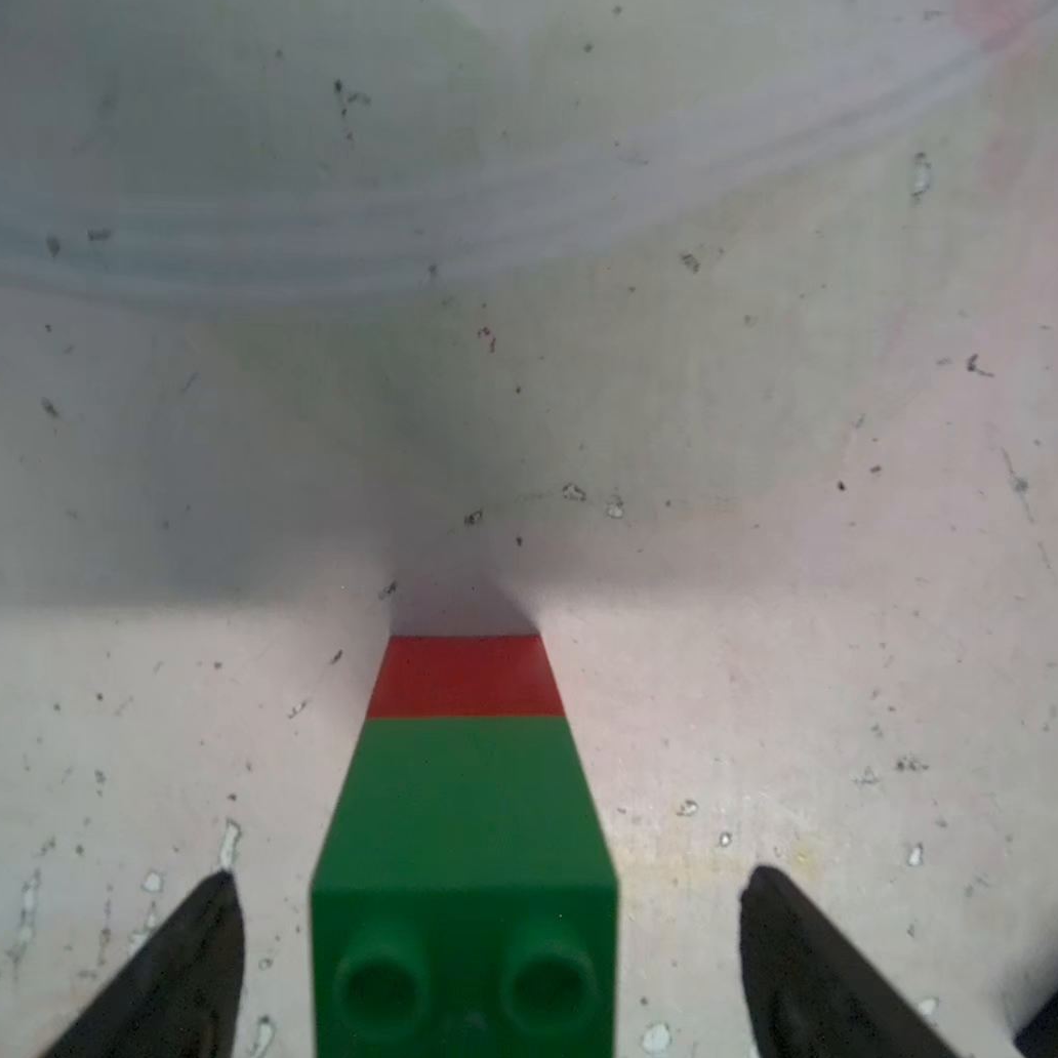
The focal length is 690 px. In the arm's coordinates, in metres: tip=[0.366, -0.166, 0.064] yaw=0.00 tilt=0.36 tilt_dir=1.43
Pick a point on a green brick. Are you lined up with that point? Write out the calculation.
Green brick: pixel (464, 845)
Where the gripper would land: (491, 880)
Error right in the picture ~ -0.004 m
Error up in the picture ~ 0.016 m
Picture right, in the arm's axes = (cos(yaw), sin(yaw)) = (cos(0.00), sin(0.00)) = (1.000, 0.000)
Picture up, in the arm's axes = (-sin(yaw), cos(yaw)) = (0.000, 1.000)
Move = error right * picture right + error up * picture up = -0.004 * (1.000, 0.000) + 0.016 * (0.000, 1.000) = (-0.004, 0.016) m
Goal = tip + move = (0.366, -0.166) + (-0.004, 0.016) = (0.362, -0.150) m
Distance to move = sqrt((-0.004)**2 + 0.016**2) = 0.016 m
Lined up (within 0.02 m)? 0.016 < 0.02, so yes
